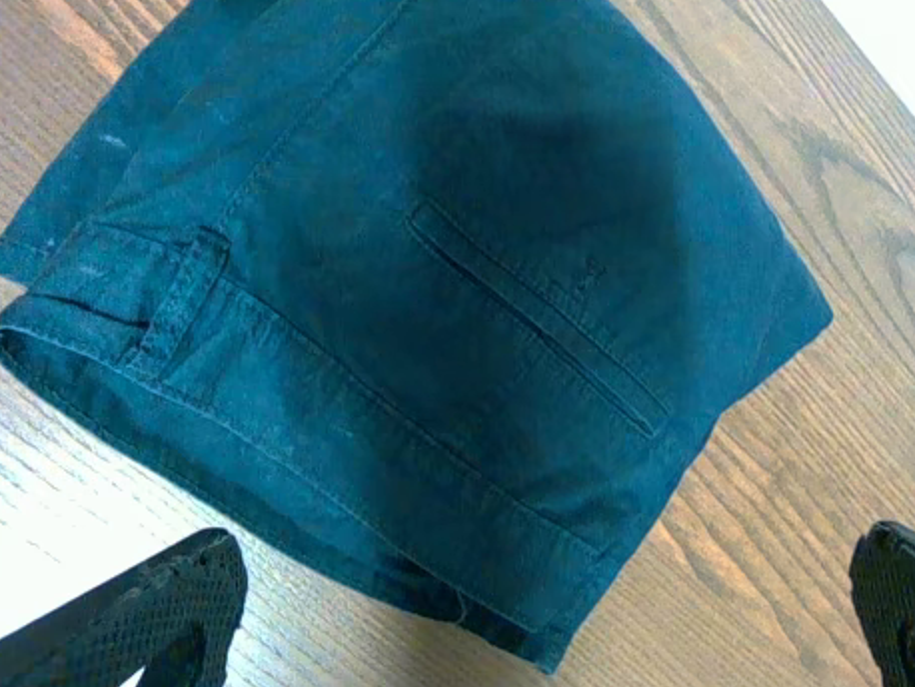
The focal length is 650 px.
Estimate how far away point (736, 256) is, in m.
0.296
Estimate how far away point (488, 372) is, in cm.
24.7
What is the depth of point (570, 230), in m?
0.259
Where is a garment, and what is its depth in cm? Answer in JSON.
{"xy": [396, 250], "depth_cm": 23.1}
